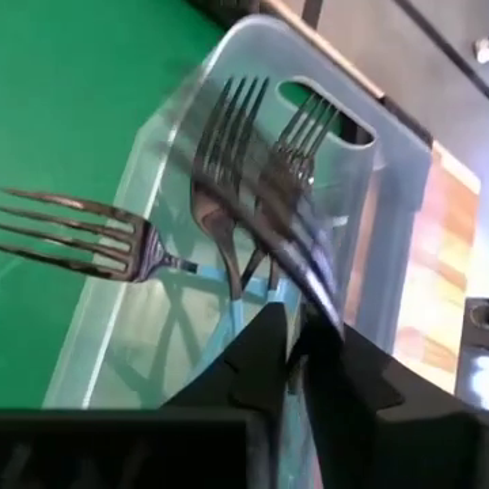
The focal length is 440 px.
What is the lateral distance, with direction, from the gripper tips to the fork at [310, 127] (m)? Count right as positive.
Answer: 0.015
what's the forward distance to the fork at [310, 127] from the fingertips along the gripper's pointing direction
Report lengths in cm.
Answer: 11.0
